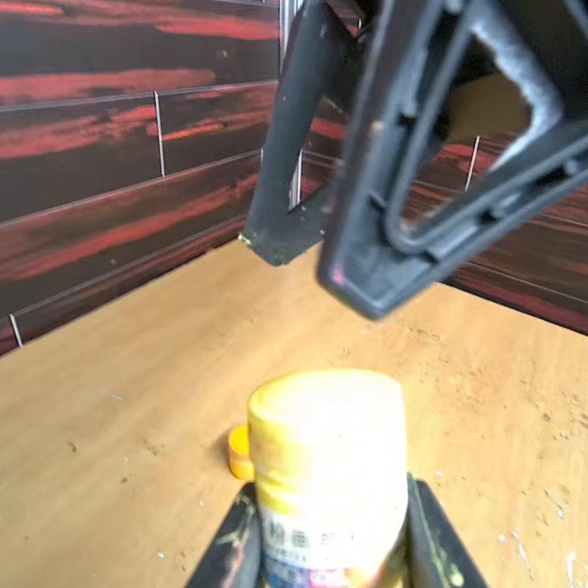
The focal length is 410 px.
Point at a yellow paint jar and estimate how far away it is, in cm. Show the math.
Pixel: (326, 421)
Endpoints: (257, 494), (407, 489)
Size in the image = √((407 − 257)² + (494 − 489)²) = 150 px
Actual size ≈ 2.9 cm
Distance = focal length × actual size / size in the image = 410 × 2.9 / 150 = 7.9 cm
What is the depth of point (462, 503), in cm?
37.8
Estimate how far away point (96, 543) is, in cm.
32.3
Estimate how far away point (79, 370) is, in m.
0.47
